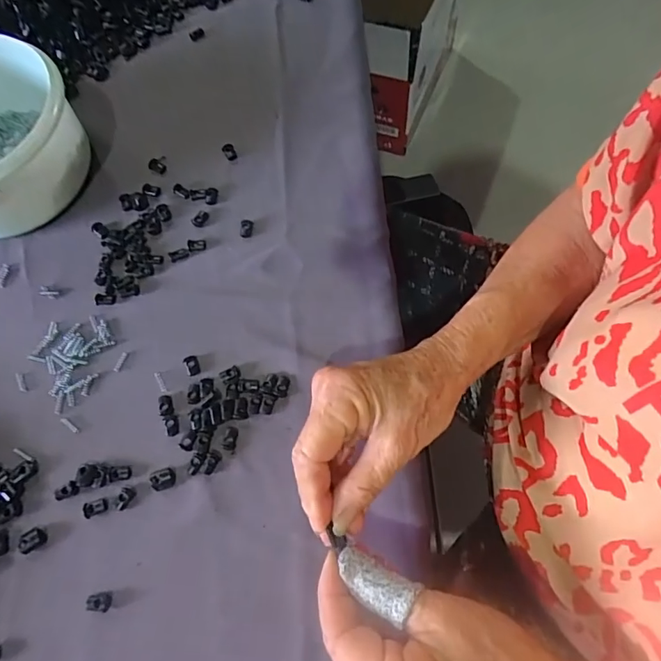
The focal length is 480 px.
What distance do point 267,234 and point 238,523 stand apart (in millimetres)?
220

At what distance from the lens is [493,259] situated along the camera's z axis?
44.6 centimetres

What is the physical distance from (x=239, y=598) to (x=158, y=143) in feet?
1.22

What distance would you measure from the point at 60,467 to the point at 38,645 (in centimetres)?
10.6

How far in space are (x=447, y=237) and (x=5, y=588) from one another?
0.43 meters

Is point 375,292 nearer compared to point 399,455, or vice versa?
point 399,455

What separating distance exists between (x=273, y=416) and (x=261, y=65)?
0.34 metres

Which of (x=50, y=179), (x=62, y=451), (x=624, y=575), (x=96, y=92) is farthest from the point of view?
(x=96, y=92)

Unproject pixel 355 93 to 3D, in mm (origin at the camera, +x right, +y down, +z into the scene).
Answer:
(23, -216, 442)

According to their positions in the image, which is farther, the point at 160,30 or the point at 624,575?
the point at 160,30

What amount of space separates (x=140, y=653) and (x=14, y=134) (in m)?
0.44

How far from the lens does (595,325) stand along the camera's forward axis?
0.24 metres

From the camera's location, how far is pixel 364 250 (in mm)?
385

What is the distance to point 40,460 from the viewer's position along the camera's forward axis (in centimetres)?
33.8

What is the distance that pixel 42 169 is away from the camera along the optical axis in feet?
1.22

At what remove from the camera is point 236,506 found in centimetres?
32.0

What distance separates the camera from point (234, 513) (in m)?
0.32

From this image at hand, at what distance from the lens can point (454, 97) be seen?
3.377ft

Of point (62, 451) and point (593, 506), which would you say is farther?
point (62, 451)

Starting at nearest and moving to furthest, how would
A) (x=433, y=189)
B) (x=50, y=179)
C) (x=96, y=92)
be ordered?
1. (x=50, y=179)
2. (x=96, y=92)
3. (x=433, y=189)

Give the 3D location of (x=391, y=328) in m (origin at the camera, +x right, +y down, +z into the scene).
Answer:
(0.045, -0.002, 0.360)

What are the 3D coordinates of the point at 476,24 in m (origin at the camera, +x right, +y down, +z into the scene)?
(0.342, -0.717, 1.134)

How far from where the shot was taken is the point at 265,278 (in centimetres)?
38.0
